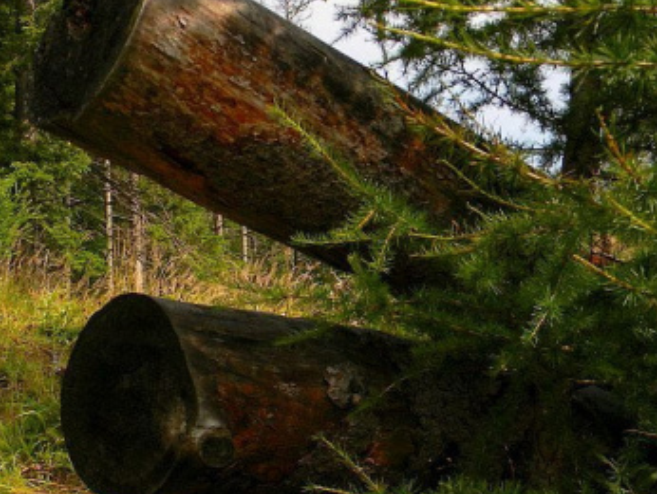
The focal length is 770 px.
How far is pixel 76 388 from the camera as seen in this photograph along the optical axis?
244 centimetres

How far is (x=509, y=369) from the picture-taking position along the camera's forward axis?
2270 millimetres

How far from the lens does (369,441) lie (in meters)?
2.31

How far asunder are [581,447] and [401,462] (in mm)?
524

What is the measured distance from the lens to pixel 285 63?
2087 mm

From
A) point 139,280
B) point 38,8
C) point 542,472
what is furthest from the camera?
point 38,8

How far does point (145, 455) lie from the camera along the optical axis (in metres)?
2.13

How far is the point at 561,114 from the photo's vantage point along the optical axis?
8.79 feet

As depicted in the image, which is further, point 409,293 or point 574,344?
point 409,293

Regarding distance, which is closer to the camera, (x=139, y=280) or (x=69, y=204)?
(x=139, y=280)

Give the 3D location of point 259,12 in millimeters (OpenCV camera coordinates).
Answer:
(-190, -643, 2078)

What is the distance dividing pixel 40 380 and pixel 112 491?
112 inches

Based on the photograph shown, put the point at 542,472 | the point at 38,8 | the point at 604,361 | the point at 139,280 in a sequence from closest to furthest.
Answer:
1. the point at 604,361
2. the point at 542,472
3. the point at 139,280
4. the point at 38,8

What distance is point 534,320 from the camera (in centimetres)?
162

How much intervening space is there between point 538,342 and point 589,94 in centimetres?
84

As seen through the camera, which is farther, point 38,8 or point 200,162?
point 38,8

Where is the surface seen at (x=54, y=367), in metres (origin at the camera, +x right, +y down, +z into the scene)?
(-1.81, 0.79, 5.07)

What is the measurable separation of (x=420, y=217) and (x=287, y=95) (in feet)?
1.85

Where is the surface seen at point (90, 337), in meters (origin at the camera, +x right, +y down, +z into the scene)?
(-0.76, 0.29, 2.44)

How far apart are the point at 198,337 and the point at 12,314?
4.53 metres

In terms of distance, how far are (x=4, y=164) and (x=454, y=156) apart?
353 inches

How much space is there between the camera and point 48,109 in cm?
210

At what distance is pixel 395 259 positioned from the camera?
231 centimetres
